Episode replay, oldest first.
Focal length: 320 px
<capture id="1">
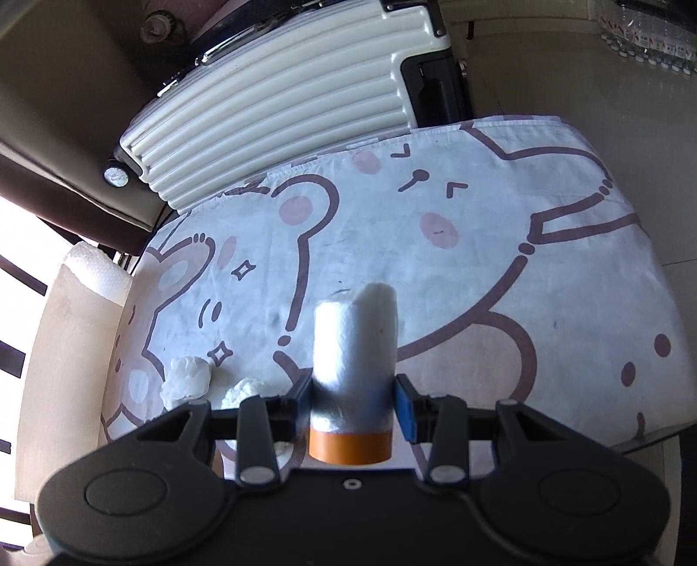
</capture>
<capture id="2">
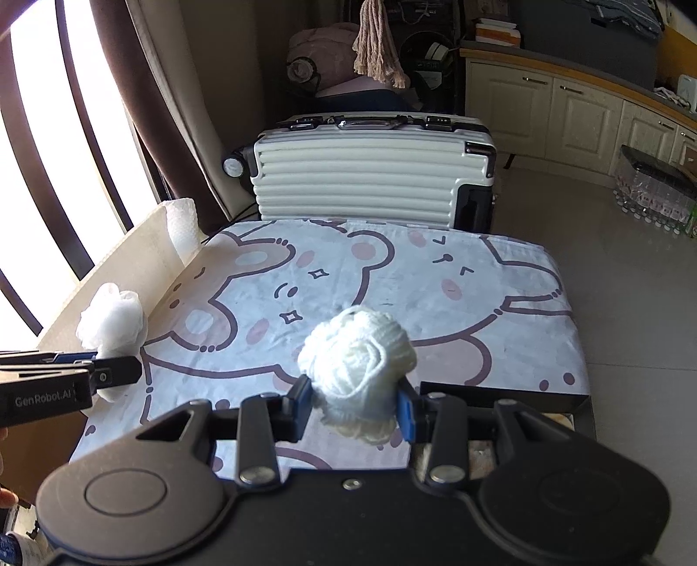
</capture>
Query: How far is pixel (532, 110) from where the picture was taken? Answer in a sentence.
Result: Pixel (532, 110) is at a depth of 1012 mm.
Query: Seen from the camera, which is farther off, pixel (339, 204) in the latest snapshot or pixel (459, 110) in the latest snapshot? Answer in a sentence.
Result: Between pixel (339, 204) in the latest snapshot and pixel (459, 110) in the latest snapshot, the more distant from the lens is pixel (459, 110) in the latest snapshot.
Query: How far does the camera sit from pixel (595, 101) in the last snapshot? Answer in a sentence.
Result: The camera's distance to pixel (595, 101) in the last snapshot comes out to 861 mm.
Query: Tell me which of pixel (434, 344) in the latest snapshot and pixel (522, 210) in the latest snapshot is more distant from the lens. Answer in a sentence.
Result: Seen from the camera, of pixel (434, 344) in the latest snapshot and pixel (522, 210) in the latest snapshot the further one is pixel (522, 210) in the latest snapshot.
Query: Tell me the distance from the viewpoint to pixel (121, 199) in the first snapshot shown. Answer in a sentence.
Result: The z-distance from the camera to pixel (121, 199) in the first snapshot shown is 436 mm.
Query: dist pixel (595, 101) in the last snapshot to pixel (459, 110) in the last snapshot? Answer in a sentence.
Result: A string stretched from pixel (595, 101) in the last snapshot to pixel (459, 110) in the last snapshot would measure 623 mm.
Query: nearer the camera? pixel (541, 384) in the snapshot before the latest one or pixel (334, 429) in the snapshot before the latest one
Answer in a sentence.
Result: Weighing pixel (541, 384) in the snapshot before the latest one against pixel (334, 429) in the snapshot before the latest one for camera distance, the nearer is pixel (334, 429) in the snapshot before the latest one.
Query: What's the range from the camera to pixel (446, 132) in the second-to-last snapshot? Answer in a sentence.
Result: By my estimate, pixel (446, 132) in the second-to-last snapshot is 331 mm from the camera.
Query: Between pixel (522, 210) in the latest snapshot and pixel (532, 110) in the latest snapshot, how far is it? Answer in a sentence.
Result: Pixel (522, 210) in the latest snapshot lies at a distance from pixel (532, 110) in the latest snapshot of about 493 mm.
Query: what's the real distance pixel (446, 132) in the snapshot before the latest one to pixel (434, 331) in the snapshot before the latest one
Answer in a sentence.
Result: A string stretched from pixel (446, 132) in the snapshot before the latest one to pixel (434, 331) in the snapshot before the latest one would measure 241 mm.
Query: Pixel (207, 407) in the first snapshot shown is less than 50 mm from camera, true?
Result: No.
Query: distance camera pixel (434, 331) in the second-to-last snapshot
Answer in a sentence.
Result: Pixel (434, 331) in the second-to-last snapshot sits 246 mm from the camera.
